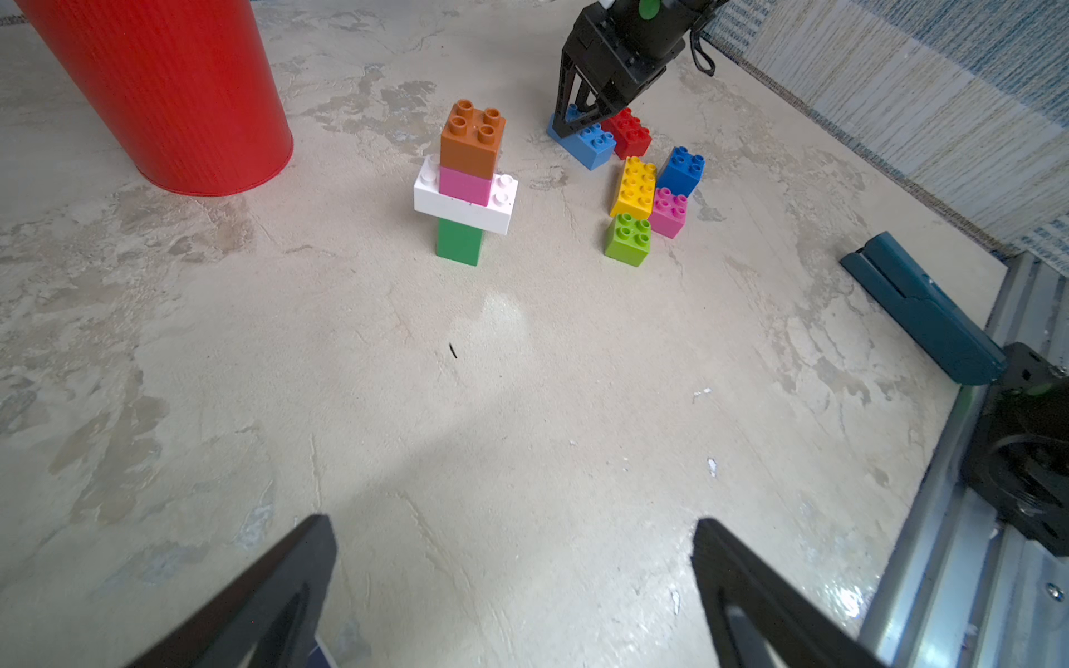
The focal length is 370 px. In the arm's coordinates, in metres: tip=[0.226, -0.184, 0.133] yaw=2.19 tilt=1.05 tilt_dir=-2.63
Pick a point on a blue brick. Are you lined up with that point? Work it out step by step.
Blue brick: pixel (685, 168)
Spot straight below the gripper: (478, 560)
Gap right in the image ≈ 0.172 m
Gap up in the image ≈ 0.295 m
Image right, in the arm's axes = (cos(yaw), sin(yaw)) = (cos(2.19), sin(2.19)) = (-0.580, 0.814)
Image up, in the arm's axes = (-sin(yaw), cos(yaw)) = (-0.814, -0.580)
Move = gap right × image right + gap up × image up = 0.172 × (-0.580, 0.814) + 0.295 × (-0.814, -0.580) = (-0.340, -0.031) m
New position = tip + move = (0.226, -0.184) + (-0.340, -0.031) = (-0.114, -0.215) m
Length of the move = √((-0.340)² + (-0.031)²) = 0.341 m
Lined up (within 0.02 m)? 0.341 ≥ 0.02, so no
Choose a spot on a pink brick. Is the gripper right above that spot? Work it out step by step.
Pink brick: pixel (670, 205)
Spot straight below the gripper: (478, 560)
Gap right in the image ≈ 0.159 m
Gap up in the image ≈ 0.264 m
Image right, in the arm's axes = (cos(yaw), sin(yaw)) = (cos(2.19), sin(2.19)) = (-0.580, 0.814)
Image up, in the arm's axes = (-sin(yaw), cos(yaw)) = (-0.814, -0.580)
Move = gap right × image right + gap up × image up = 0.159 × (-0.580, 0.814) + 0.264 × (-0.814, -0.580) = (-0.307, -0.024) m
New position = tip + move = (0.226, -0.184) + (-0.307, -0.024) = (-0.081, -0.208) m
Length of the move = √((-0.307)² + (-0.024)²) = 0.308 m
Lined up (within 0.02 m)? 0.308 ≥ 0.02, so no
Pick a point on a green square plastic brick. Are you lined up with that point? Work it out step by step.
Green square plastic brick: pixel (629, 232)
Spot straight below the gripper: (478, 560)
Gap right in the image ≈ 0.110 m
Gap up in the image ≈ 0.219 m
Image right, in the arm's axes = (cos(yaw), sin(yaw)) = (cos(2.19), sin(2.19)) = (-0.580, 0.814)
Image up, in the arm's axes = (-sin(yaw), cos(yaw)) = (-0.814, -0.580)
Move = gap right × image right + gap up × image up = 0.110 × (-0.580, 0.814) + 0.219 × (-0.814, -0.580) = (-0.242, -0.037) m
New position = tip + move = (0.226, -0.184) + (-0.242, -0.037) = (-0.016, -0.221) m
Length of the move = √((-0.242)² + (-0.037)²) = 0.245 m
Lined up (within 0.02 m)? 0.245 ≥ 0.02, so no
